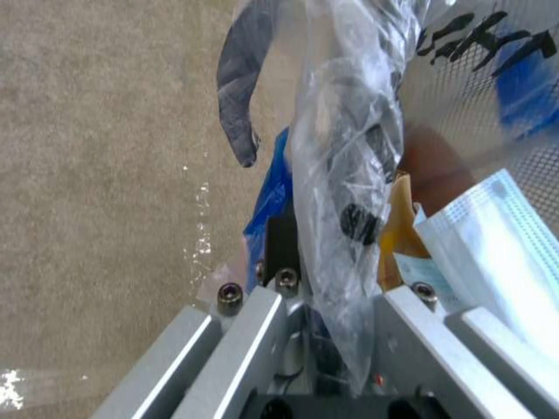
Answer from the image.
Give me the depth of the light-blue mask at <495, 244>.
approx. 14.4 cm
Can you tell me which is farther away, the spot at pixel <212, 36> or the spot at pixel <95, 331>?
the spot at pixel <212, 36>
Which lies at a shorter distance from the camera: the spot at pixel <173, 180> or the spot at pixel <442, 238>?
the spot at pixel <442, 238>
Camera distance of the spot at pixel <169, 16>?
approx. 64.5 cm
Between the light-blue mask at <495, 244> and the spot at pixel <105, 220>, how far is it?
approx. 48.1 cm
How far back from the lens is the spot at pixel <105, 220>?
approx. 43.9 cm
What's the distance from my viewpoint to the spot at pixel <526, 141>?
approx. 16.8 cm
